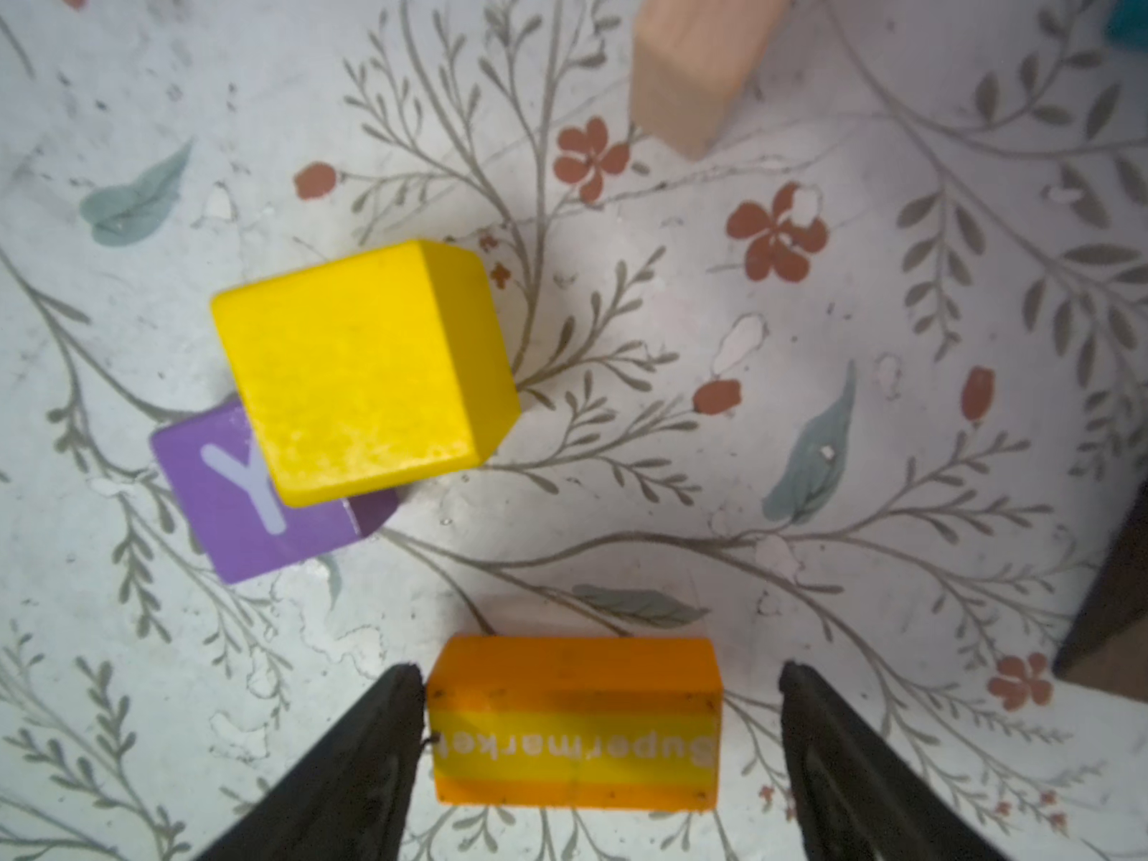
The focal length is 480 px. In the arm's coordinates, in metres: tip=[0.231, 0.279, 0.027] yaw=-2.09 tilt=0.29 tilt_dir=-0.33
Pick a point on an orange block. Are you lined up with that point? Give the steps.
Orange block: at (567, 722)
Spot straight below the gripper: (598, 692)
Gap right in the picture ≈ -0.006 m
Gap up in the picture ≈ -0.004 m
Picture right, in the arm's axes = (cos(yaw), sin(yaw)) = (cos(-2.09), sin(-2.09)) = (-0.496, -0.868)
Picture up, in the arm's axes = (-sin(yaw), cos(yaw)) = (0.868, -0.496)
Move = gap right × picture right + gap up × picture up = -0.006 × (-0.496, -0.868) + (-0.004) × (0.868, -0.496) = (0.000, 0.007) m
New position = tip + move = (0.231, 0.279) + (0.000, 0.007) = (0.231, 0.286) m
Distance to move = √(0.000² + 0.007²) = 0.007 m
Lined up (within 0.02 m)? 0.007 < 0.02, so yes
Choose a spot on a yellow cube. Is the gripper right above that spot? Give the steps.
Yellow cube: at (366, 354)
Spot straight below the gripper: (598, 692)
Gap right in the picture ≈ -0.029 m
Gap up in the picture ≈ 0.063 m
Picture right, in the arm's axes = (cos(yaw), sin(yaw)) = (cos(-2.09), sin(-2.09)) = (-0.496, -0.868)
Picture up, in the arm's axes = (-sin(yaw), cos(yaw)) = (0.868, -0.496)
Move = gap right × picture right + gap up × picture up = -0.029 × (-0.496, -0.868) + 0.063 × (0.868, -0.496) = (0.069, -0.006) m
New position = tip + move = (0.231, 0.279) + (0.069, -0.006) = (0.300, 0.273) m
Distance to move = √(0.069² + (-0.006)²) = 0.069 m
Lined up (within 0.02 m)? 0.069 ≥ 0.02, so no
